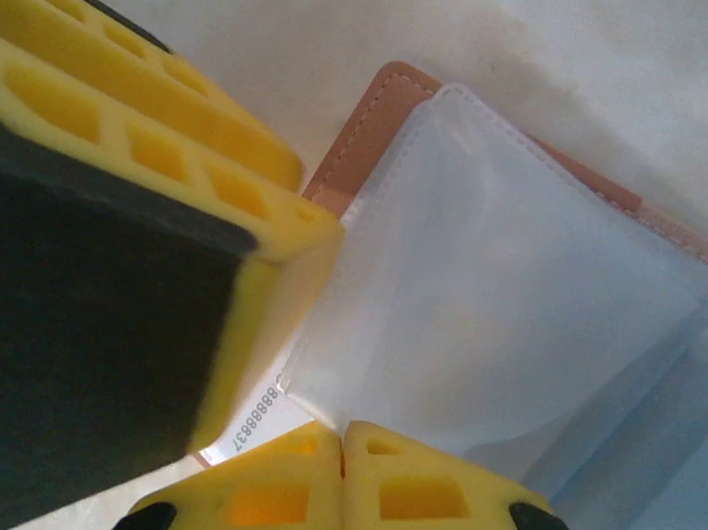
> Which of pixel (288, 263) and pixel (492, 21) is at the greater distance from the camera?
pixel (492, 21)
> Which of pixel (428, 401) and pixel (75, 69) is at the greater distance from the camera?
pixel (428, 401)
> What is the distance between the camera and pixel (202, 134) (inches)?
3.6 inches
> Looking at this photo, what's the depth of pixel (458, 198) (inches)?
4.2 inches
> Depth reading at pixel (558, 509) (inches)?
4.1 inches
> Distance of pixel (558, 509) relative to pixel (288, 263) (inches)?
3.2 inches
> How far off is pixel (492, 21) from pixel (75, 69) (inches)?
3.3 inches
